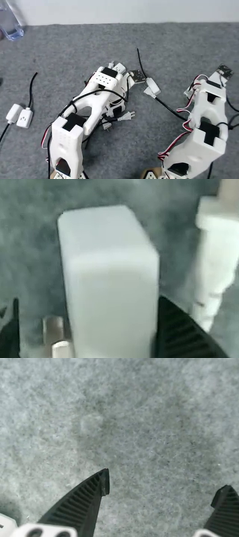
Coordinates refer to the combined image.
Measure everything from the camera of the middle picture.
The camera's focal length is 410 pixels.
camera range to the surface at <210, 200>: 115 mm.
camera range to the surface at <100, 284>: 93 mm.
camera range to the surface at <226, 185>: 111 mm.
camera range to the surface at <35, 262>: 123 mm.
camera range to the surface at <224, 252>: 107 mm.
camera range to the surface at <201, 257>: 110 mm.
